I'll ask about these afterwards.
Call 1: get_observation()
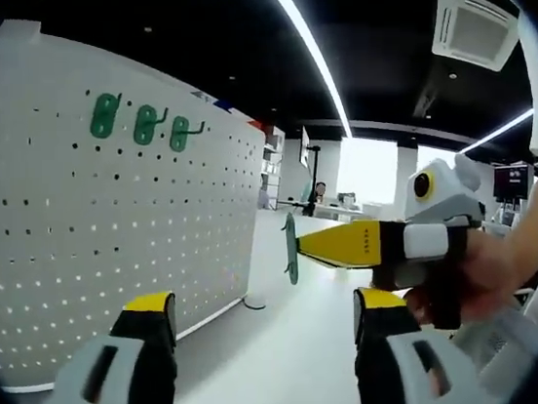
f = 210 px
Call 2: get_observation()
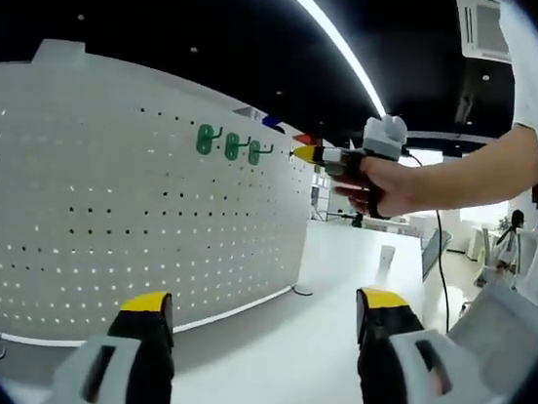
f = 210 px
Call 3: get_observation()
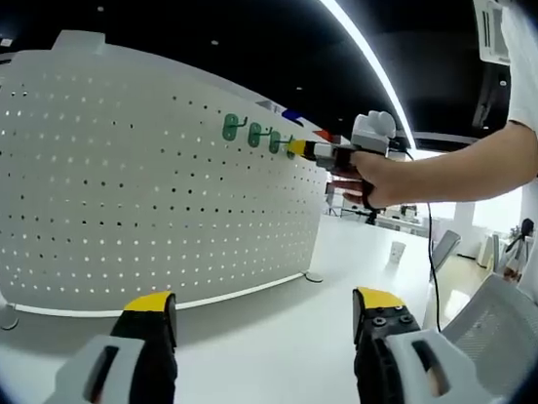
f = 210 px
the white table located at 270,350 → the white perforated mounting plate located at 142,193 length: 28.6cm.
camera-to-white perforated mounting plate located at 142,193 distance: 23.9cm.
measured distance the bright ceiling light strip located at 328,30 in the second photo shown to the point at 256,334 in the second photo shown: 223.1cm.
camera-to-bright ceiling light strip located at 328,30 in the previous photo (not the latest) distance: 138.8cm.
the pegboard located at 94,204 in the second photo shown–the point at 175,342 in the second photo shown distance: 23.6cm.
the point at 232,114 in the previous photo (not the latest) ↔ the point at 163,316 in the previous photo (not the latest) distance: 30.7cm.
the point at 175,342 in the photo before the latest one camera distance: 24.6cm.
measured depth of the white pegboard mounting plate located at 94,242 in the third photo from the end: 14.8cm.
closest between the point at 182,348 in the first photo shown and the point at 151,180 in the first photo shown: The point at 151,180 in the first photo shown.
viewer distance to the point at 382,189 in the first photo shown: 479.1cm.
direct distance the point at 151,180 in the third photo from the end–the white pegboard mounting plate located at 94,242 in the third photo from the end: 9.7cm.
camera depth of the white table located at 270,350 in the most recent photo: 24.8cm.
